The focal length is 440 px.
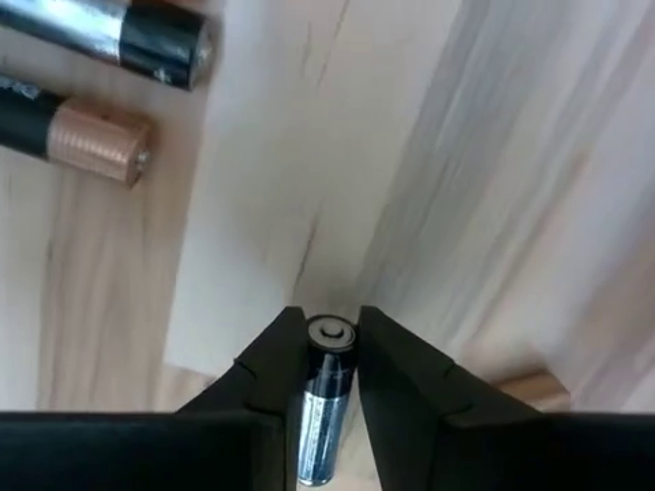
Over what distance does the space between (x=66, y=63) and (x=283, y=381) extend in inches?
3.02

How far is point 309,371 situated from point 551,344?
7.2 cm

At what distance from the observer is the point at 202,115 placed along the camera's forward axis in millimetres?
92

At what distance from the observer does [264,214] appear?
4.06 inches

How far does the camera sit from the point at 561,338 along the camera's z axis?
125mm

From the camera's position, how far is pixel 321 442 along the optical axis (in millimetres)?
102

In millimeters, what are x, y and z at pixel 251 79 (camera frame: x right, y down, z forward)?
(-16, -34, 90)

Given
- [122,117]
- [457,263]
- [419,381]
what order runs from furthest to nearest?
[457,263] → [122,117] → [419,381]

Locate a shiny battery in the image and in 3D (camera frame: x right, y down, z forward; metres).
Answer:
(321, 396), at (-0.002, 0.033, 0.096)

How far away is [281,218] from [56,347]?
74 millimetres

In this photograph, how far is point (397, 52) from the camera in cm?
9.0

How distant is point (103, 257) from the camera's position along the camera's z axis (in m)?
0.105

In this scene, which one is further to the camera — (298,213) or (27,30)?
(298,213)

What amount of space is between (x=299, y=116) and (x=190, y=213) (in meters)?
0.034

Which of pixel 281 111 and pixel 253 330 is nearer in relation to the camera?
pixel 281 111

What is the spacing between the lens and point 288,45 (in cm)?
8.8

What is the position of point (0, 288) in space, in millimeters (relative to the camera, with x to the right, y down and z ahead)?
(-85, 11, 107)

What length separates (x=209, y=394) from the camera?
0.062 meters
